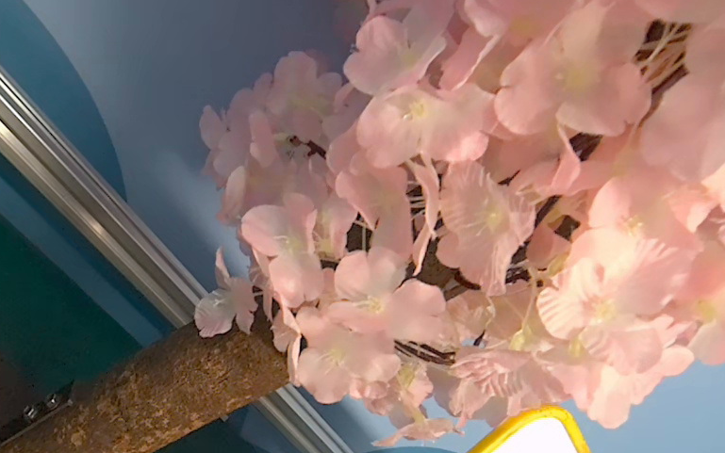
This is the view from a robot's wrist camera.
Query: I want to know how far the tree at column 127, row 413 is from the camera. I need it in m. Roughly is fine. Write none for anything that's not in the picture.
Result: 0.31 meters
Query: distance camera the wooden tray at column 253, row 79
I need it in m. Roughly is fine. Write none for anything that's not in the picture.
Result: none
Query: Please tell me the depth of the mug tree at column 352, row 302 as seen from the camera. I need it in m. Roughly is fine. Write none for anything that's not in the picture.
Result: none
